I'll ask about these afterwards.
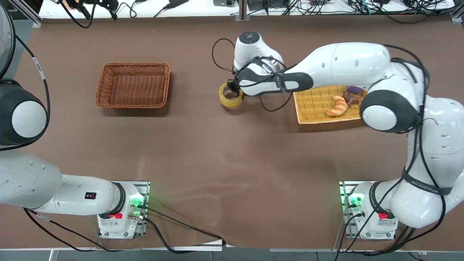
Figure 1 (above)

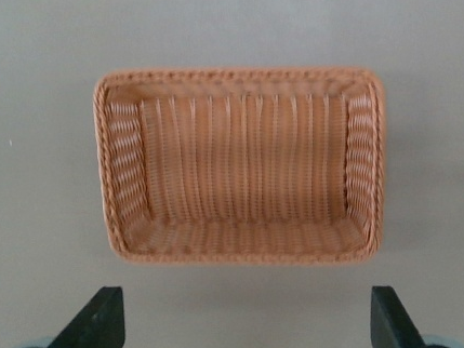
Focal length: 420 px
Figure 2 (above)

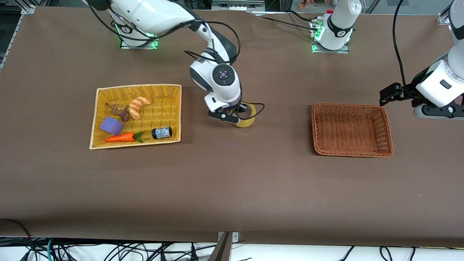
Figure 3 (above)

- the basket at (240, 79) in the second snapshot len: 34 cm
